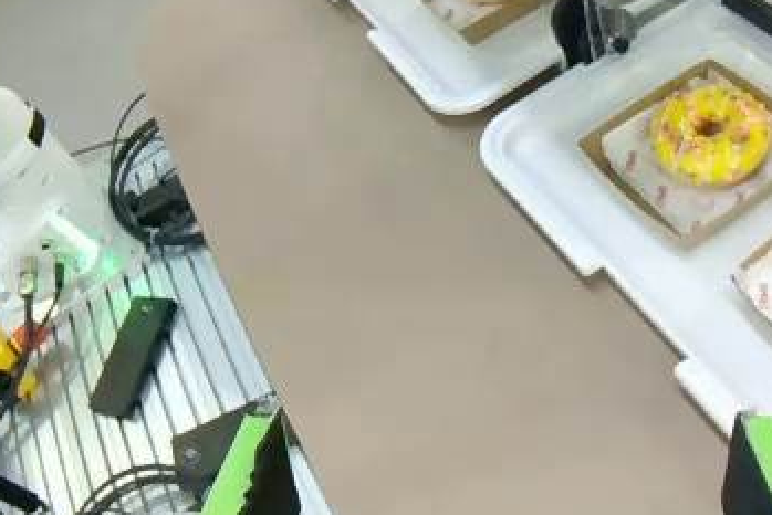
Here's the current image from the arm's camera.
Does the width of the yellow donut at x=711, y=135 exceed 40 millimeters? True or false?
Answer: True.
